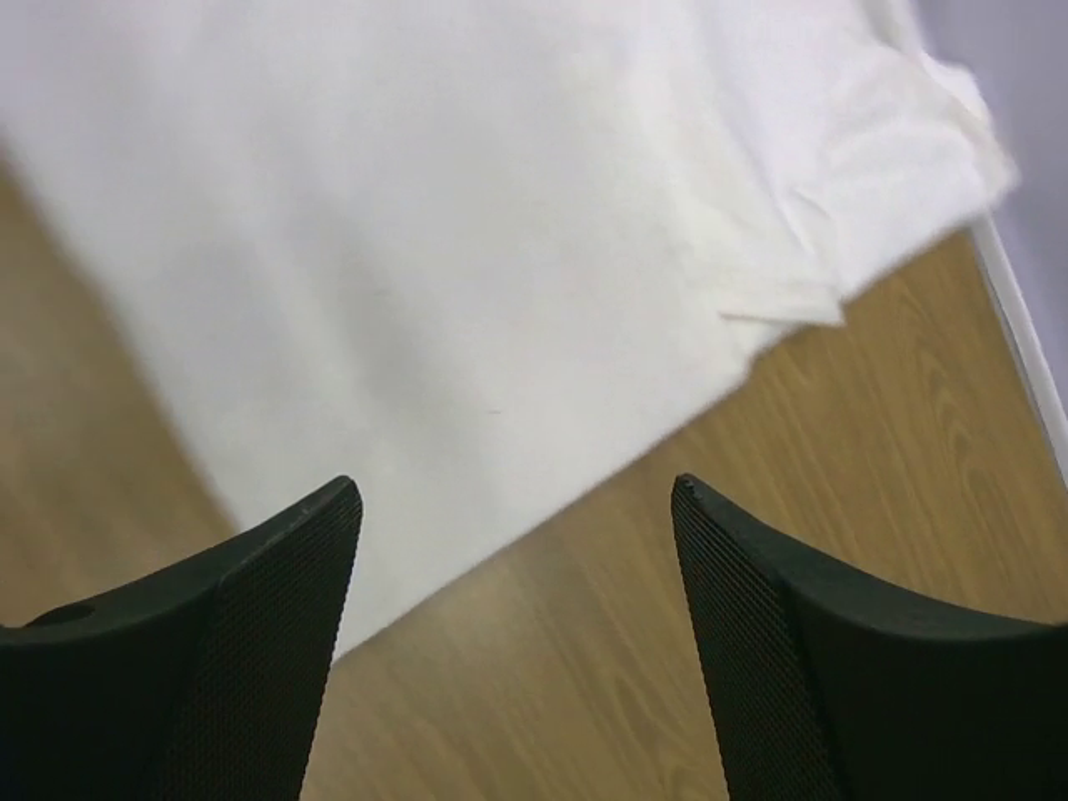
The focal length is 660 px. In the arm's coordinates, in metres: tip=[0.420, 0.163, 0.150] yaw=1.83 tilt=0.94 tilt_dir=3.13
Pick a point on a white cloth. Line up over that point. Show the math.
White cloth: pixel (436, 251)
Going straight down, the gripper lands at: (415, 457)
Offset right in the picture ≈ 0.010 m
Offset up in the picture ≈ 0.088 m
Picture right, in the arm's axes = (cos(yaw), sin(yaw)) = (cos(1.83), sin(1.83)) = (-0.256, 0.967)
Picture up, in the arm's axes = (-sin(yaw), cos(yaw)) = (-0.967, -0.256)
Move = offset right · picture right + offset up · picture up = 0.010 · (-0.256, 0.967) + 0.088 · (-0.967, -0.256) = (-0.088, -0.013) m
New position = tip + move = (0.420, 0.163) + (-0.088, -0.013) = (0.332, 0.150) m
Distance to move = √((-0.088)² + (-0.013)²) = 0.089 m
Lined up to begin with (within 0.02 m)? 0.089 ≥ 0.02, so no
